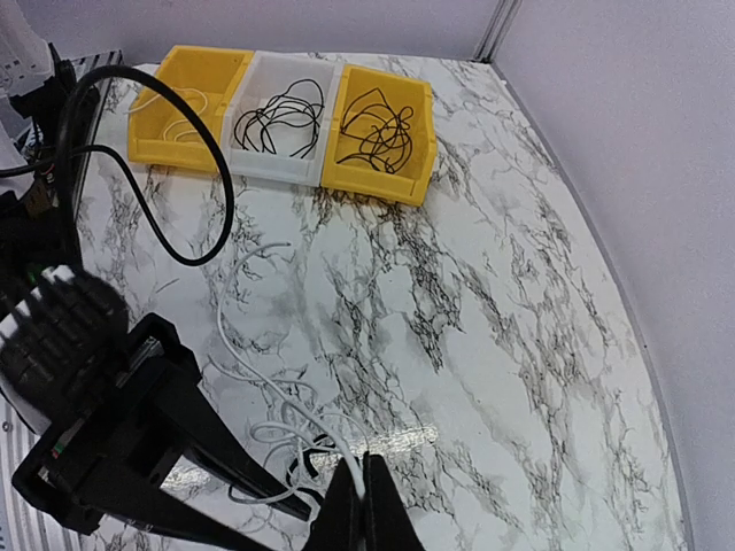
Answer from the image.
**Question:** Guess how far the spot at pixel 192,271 is from the lens. Give it in centimeters. Round it.
**Answer:** ~39 cm

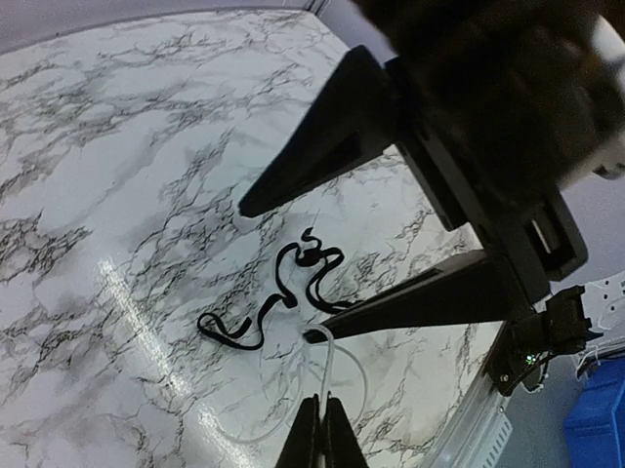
**Question:** Guess how far the spot at pixel 451,213 is from the lens. Give it in centimeters. Round it.
**Answer:** ~13 cm

